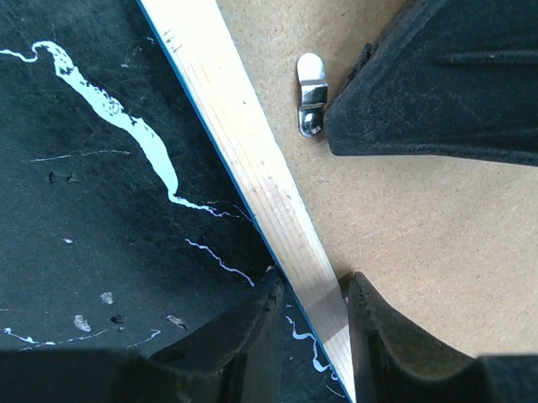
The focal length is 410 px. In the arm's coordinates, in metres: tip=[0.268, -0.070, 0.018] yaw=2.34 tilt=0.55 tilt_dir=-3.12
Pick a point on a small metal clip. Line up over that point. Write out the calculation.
Small metal clip: at (308, 63)
Spot straight below the gripper: (316, 276)
Gap right in the image: about -0.004 m
Gap up in the image: about 0.073 m
Image right, in the arm's axes = (cos(yaw), sin(yaw)) = (cos(2.34), sin(2.34)) = (-0.696, 0.718)
Image up, in the arm's axes = (-sin(yaw), cos(yaw)) = (-0.718, -0.696)
Move = gap right * image right + gap up * image up = -0.004 * (-0.696, 0.718) + 0.073 * (-0.718, -0.696) = (-0.050, -0.054) m
New position = tip + move = (0.268, -0.070) + (-0.050, -0.054) = (0.218, -0.124) m
Distance to move = sqrt((-0.050)^2 + (-0.054)^2) = 0.074 m
Lined up already (within 0.02 m)? 0.074 >= 0.02, so no
